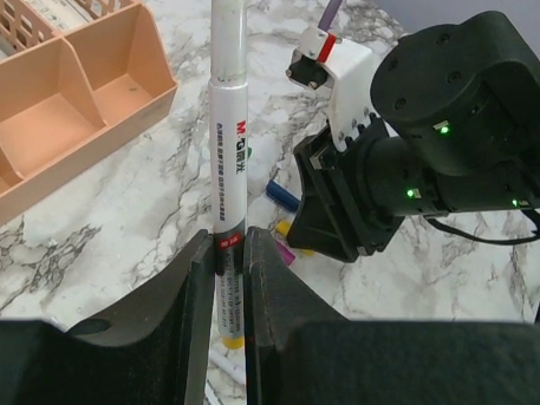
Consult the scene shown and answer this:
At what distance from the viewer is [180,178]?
0.418m

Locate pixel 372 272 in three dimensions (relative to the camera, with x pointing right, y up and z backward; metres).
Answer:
(0.098, -0.066, -0.452)

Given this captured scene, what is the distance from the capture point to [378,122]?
35.3cm

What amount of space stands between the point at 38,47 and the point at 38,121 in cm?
6.5

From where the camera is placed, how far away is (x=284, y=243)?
427 mm

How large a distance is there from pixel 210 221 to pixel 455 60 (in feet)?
0.826

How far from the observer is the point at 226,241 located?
0.133 metres

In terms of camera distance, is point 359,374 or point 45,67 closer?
point 359,374

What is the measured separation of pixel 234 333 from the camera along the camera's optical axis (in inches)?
5.88

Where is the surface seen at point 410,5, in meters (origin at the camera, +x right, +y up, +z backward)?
(0.216, 0.304, -0.705)

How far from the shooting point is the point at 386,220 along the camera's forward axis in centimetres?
34.0

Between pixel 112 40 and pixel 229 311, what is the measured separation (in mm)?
324

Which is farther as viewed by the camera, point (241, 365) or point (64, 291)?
point (241, 365)

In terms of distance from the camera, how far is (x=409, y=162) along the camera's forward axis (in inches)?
11.79

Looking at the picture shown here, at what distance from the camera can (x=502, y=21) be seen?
0.213m

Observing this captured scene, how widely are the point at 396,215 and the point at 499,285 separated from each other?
24.9cm

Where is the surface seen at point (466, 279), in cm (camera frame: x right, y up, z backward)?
(20.5, -8.0, -49.4)

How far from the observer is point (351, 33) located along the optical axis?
25.01 inches

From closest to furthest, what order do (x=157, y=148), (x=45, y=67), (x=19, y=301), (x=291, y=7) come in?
1. (x=19, y=301)
2. (x=45, y=67)
3. (x=157, y=148)
4. (x=291, y=7)

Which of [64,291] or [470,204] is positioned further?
[64,291]

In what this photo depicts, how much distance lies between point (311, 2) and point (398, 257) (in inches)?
14.92

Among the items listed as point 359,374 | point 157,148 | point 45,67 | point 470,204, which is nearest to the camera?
point 359,374

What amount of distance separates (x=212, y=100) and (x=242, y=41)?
0.054 feet
